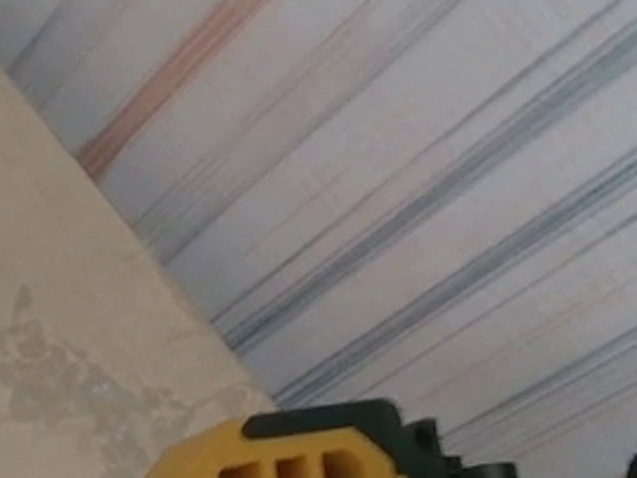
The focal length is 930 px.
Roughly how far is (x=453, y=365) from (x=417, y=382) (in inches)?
1.46

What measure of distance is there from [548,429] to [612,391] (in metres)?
0.064

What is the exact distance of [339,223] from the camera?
816 mm

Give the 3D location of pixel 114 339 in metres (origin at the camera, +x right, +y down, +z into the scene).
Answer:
(-0.160, 0.079, 0.710)

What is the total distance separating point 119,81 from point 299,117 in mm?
176

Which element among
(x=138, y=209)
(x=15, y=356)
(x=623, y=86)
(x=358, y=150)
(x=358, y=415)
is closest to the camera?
(x=358, y=415)

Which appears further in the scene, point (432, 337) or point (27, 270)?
point (432, 337)

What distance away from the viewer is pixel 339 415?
21.5cm

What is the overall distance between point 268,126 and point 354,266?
0.467 feet

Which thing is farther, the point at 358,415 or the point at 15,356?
the point at 15,356

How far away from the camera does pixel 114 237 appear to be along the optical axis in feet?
2.566

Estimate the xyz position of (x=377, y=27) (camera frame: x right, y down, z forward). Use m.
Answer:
(0.044, -0.166, 0.754)

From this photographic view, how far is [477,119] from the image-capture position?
2.467 ft

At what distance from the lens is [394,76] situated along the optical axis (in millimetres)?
762

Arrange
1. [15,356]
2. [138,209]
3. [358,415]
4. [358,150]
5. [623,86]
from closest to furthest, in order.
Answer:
[358,415] → [15,356] → [623,86] → [358,150] → [138,209]

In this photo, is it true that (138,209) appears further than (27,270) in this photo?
Yes

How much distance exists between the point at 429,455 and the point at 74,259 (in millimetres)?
555

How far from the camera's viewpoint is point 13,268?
0.671 metres

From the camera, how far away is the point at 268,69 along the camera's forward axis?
0.794 meters

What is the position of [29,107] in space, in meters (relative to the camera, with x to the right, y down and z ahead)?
(-0.256, -0.117, 0.802)

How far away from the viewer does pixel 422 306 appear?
2.667 ft

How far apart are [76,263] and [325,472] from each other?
1.805ft

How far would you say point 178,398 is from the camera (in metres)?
0.724
